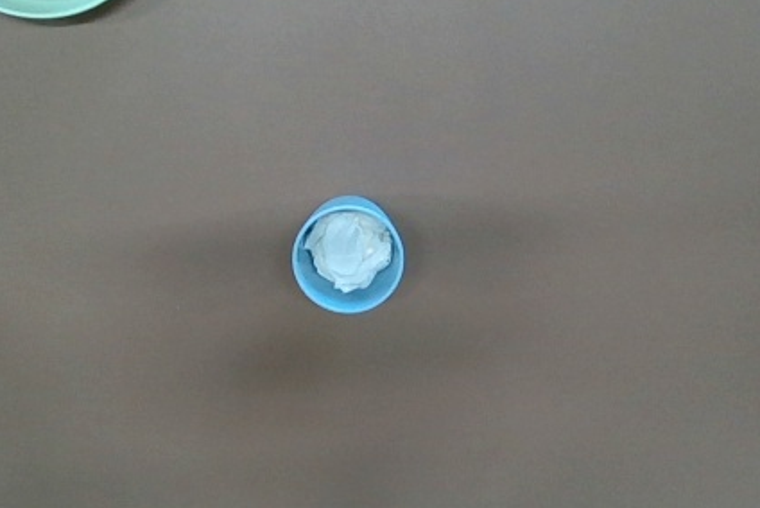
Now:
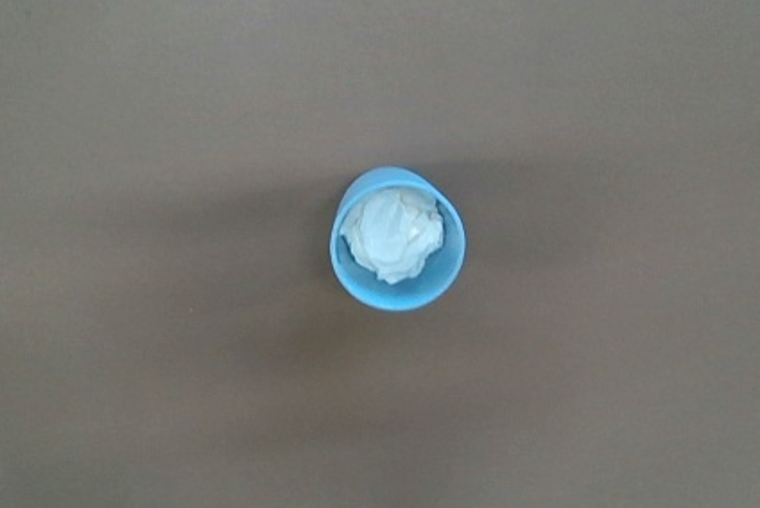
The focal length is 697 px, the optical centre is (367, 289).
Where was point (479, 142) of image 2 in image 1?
[431, 180]
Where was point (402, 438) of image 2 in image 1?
[355, 435]
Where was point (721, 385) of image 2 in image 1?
[640, 407]
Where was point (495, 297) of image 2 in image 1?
[441, 314]
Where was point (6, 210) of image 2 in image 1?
[29, 211]
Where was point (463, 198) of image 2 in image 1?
[416, 227]
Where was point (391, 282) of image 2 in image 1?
[345, 291]
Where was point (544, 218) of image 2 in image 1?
[485, 248]
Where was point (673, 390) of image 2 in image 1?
[597, 409]
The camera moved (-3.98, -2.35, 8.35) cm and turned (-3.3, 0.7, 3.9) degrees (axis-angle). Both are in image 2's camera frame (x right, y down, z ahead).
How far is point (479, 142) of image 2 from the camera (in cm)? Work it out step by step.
Same point in image 1: (431, 180)
Lens distortion: small
Corrected for the turn = (431, 180) rotated by (3.3, -0.7, -3.9) degrees = (414, 135)
Parallax in x = 414 - 479 = -65 px
Pixels from centre = 414 - 367 = 47 px
Depth = (focal length * move right - pixels from centre * move ahead) / parallax = (697 * (-3.98) - 47 * 8.35) / (-65) = (-2774.06 - 392.45) / (-65) = -3166.51 / (-65) = 48.7 cm
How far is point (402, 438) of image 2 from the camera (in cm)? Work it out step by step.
Same point in image 1: (355, 435)
Lens distortion: small
Corrected for the turn = (355, 435) rotated by (3.3, -0.7, -3.9) degrees = (355, 394)
Parallax in x = 355 - 402 = -47 px
Pixels from centre = 355 - 367 = -12 px
Depth = (focal length * move right - pixels from centre * move ahead) / parallax = (697 * (-3.98) - (-12) * 8.35) / (-47) = (-2774.06 - (-100.2)) / (-47) = -2673.86 / (-47) = 56.9 cm
